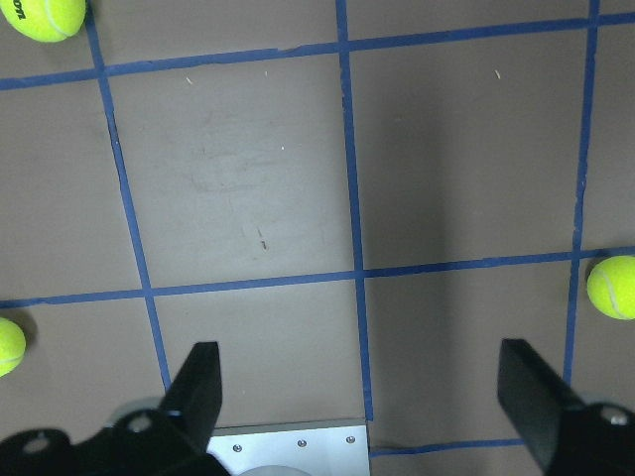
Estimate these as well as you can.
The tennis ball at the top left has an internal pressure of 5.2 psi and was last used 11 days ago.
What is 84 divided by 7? 12
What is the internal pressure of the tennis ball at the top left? Its internal pressure is 5.2 psi.
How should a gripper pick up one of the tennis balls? Close the fingers gently around the middle of the ball on opposite sides so it doesn't roll away.
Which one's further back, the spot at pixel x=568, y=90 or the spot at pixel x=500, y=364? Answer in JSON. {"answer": "spot at pixel x=568, y=90"}
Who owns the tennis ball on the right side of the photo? I can't tell who owns it from the photo.
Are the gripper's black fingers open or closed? They're open.
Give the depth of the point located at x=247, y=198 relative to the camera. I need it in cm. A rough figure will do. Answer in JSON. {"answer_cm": 49}
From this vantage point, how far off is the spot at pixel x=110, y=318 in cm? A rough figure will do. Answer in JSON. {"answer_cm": 53}
